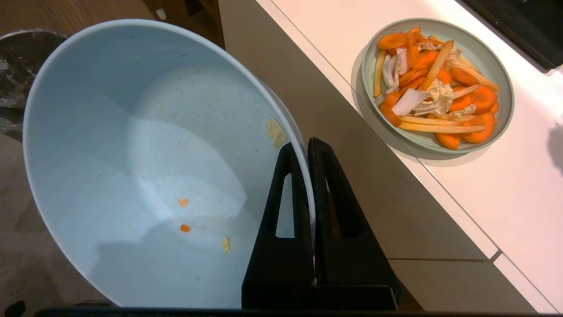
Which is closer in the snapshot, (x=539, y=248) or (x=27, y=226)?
(x=539, y=248)

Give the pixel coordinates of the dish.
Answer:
(144,167)

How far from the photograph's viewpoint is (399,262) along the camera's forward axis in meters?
0.54

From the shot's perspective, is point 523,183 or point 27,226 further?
point 27,226

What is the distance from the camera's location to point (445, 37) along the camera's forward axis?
390 millimetres

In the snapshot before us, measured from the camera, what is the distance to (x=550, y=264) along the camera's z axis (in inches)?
12.55

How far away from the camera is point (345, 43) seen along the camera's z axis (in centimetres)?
39.2

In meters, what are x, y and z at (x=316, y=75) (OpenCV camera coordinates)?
(0.048, -0.120, 0.396)

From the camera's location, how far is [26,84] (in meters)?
0.52

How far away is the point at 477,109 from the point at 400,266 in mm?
339

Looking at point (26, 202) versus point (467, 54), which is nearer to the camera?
point (467, 54)

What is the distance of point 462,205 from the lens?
1.096 feet

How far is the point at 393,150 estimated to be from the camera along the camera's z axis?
0.35m

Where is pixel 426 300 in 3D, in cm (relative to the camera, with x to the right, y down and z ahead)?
(28.0, 26.8, 54.0)

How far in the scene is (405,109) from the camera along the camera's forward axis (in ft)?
1.10

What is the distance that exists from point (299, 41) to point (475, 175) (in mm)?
288

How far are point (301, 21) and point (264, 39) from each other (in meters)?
0.08

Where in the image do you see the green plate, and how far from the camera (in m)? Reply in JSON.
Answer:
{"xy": [437, 86], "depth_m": 0.332}

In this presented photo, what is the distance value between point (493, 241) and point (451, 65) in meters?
0.22
